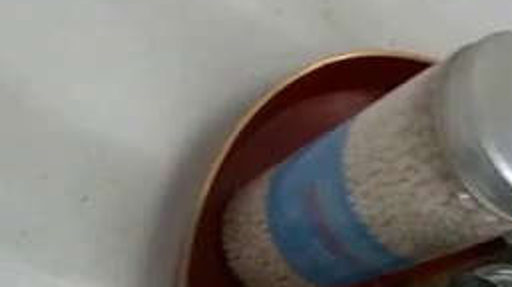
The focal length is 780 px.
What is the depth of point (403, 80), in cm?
41.2
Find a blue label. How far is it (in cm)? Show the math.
Position in the image: (319, 234)
Endpoints: (298, 153), (356, 284)
Apparent size = sqrt((356 - 298)^2 + (284 - 153)^2) = 143 px
Physical size: about 5.4 cm
Distance = focal length * physical size / apparent size = 780 * 5.4 / 143 = 29.5 cm
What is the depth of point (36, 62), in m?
0.321
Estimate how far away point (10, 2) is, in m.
0.323
